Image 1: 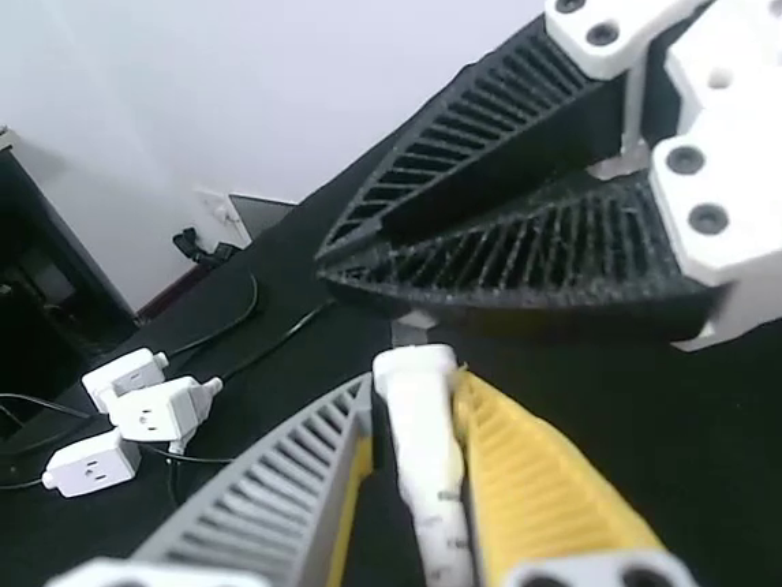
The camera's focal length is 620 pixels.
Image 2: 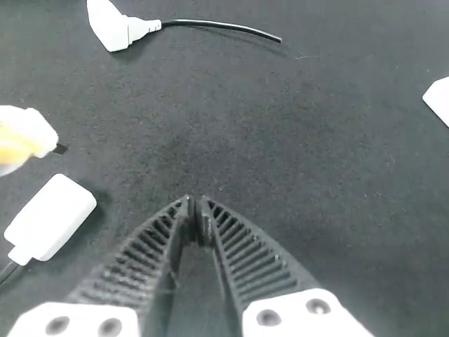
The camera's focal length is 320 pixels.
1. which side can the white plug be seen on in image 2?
left
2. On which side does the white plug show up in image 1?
left
